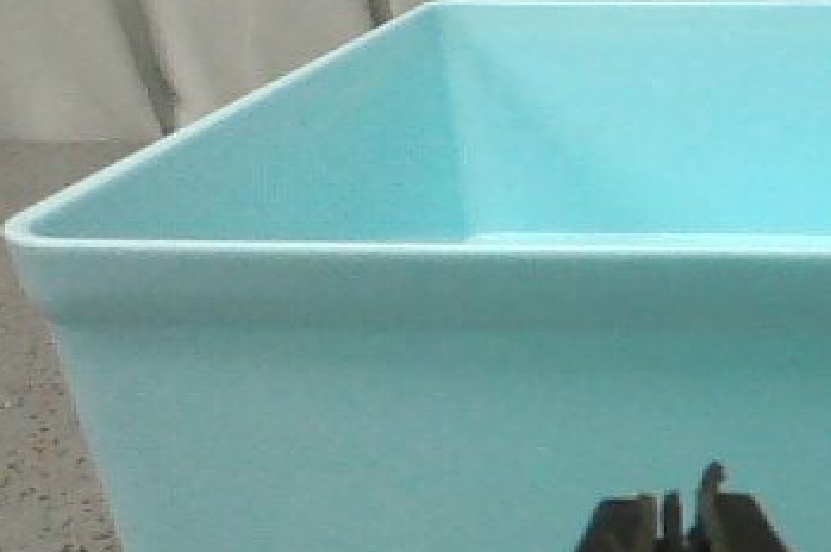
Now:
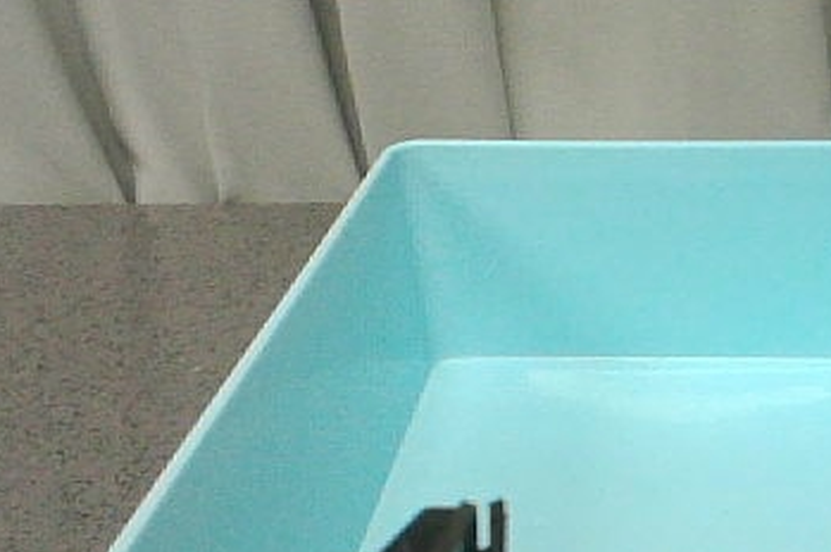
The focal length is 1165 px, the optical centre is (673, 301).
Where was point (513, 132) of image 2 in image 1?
hidden
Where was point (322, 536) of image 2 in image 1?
hidden
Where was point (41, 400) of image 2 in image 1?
hidden
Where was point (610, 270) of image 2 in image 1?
[642, 137]
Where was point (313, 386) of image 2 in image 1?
[338, 160]
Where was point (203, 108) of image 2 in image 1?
[243, 37]
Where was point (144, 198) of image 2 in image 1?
hidden
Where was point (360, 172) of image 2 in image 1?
hidden
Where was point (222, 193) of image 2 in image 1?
hidden
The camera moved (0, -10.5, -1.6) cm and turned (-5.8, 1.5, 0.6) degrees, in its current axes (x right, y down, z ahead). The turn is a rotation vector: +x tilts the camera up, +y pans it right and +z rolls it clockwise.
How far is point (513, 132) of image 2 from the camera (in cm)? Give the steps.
Same point in image 1: hidden, so can't triangulate
Depth ≈ 68.5 cm
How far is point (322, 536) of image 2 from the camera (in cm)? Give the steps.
Same point in image 1: hidden, so can't triangulate
Depth ≈ 36.9 cm
